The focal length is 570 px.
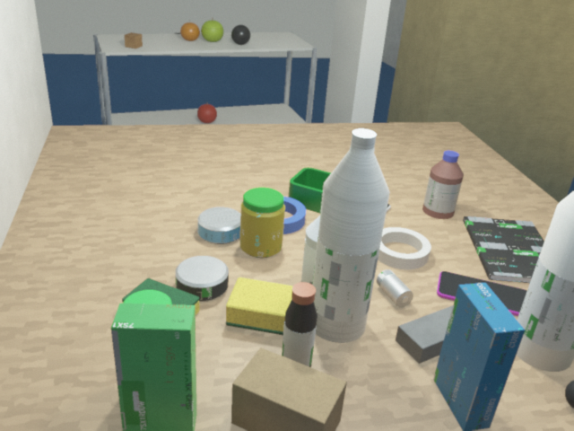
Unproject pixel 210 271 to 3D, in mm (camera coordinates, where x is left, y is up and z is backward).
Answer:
(122, -89, -907)

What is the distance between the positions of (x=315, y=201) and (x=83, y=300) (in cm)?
49.1

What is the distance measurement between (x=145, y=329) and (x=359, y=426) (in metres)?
0.302

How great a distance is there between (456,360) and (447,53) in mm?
1788

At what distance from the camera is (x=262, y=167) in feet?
4.383

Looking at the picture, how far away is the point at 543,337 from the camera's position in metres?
0.792

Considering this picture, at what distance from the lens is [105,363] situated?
2.526 ft

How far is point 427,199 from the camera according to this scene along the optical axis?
3.873ft

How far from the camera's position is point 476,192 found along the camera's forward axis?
129.7cm

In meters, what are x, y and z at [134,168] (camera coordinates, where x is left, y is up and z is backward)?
(0.346, 0.107, -1.287)

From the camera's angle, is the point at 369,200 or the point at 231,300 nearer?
the point at 369,200

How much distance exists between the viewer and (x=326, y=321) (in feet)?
2.699

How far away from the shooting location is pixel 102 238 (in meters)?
1.032

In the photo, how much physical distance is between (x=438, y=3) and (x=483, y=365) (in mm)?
1915

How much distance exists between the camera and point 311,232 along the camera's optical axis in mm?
882

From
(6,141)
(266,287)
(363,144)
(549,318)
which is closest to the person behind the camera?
(363,144)

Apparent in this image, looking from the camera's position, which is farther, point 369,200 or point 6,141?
point 6,141

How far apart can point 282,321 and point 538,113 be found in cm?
206.6

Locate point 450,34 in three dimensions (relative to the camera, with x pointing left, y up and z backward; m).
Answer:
(-0.637, 0.703, -2.210)

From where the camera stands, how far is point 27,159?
119.7 cm

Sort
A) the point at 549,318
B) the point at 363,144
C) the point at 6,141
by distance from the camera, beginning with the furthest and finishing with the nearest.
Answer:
the point at 6,141
the point at 549,318
the point at 363,144

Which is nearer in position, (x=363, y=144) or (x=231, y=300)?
(x=363, y=144)

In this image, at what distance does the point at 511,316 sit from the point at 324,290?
25.4 centimetres
